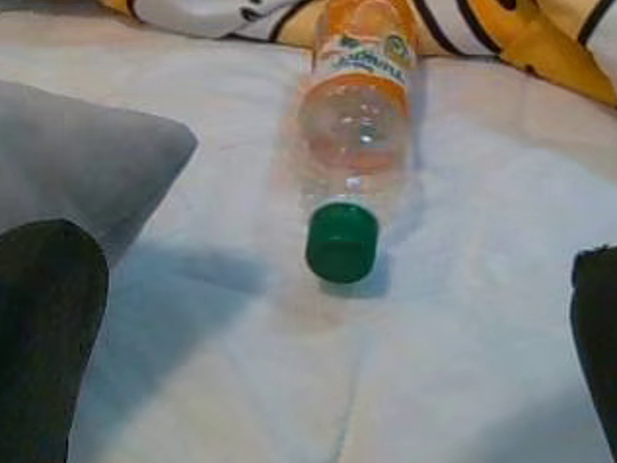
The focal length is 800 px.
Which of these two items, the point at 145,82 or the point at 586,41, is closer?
the point at 586,41

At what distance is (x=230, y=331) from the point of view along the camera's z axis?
34.5 centimetres

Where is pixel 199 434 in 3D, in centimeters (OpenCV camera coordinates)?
(-4.3, 8.0, 31.5)

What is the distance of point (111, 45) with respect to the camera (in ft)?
1.734

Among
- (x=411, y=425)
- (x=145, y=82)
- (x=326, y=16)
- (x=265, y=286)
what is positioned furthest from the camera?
(x=145, y=82)

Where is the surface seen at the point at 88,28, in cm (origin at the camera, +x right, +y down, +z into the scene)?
(-15.3, -14.1, 54.9)

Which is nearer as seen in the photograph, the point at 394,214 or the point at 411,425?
the point at 411,425

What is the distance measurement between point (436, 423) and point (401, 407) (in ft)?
0.048

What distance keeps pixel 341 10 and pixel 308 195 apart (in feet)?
0.339

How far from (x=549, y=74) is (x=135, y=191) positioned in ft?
0.822

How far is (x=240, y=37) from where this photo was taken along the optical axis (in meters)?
0.511

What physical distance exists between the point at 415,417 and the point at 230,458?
7.4 centimetres

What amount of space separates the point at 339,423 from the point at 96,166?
138 millimetres

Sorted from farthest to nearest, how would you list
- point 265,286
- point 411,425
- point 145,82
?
point 145,82 > point 265,286 > point 411,425

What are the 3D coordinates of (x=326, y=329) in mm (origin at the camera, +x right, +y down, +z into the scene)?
(7, 42, 343)

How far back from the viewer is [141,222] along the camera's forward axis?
28.7cm

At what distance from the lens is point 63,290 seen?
8.7cm

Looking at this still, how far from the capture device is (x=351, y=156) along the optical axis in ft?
1.281

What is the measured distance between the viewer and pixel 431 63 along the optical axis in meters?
0.459

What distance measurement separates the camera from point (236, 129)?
0.444 meters

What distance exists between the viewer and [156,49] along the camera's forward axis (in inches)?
20.39

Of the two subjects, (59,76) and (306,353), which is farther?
(59,76)

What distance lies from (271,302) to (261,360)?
0.096ft
